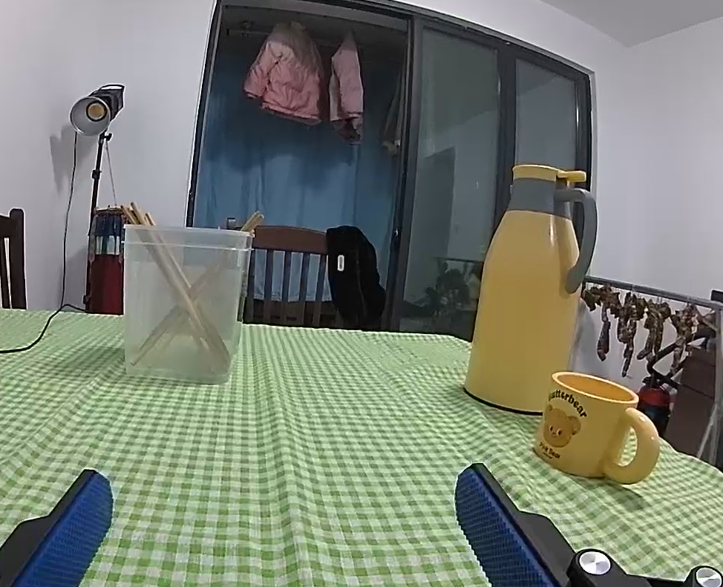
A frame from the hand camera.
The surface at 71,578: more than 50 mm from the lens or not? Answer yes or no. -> Yes
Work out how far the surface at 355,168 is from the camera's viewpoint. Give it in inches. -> 132.9 in
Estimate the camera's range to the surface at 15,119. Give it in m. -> 1.183 m
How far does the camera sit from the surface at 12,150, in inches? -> 47.5 in
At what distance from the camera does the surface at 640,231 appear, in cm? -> 267.5 cm
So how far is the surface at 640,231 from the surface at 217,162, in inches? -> 119.4 in
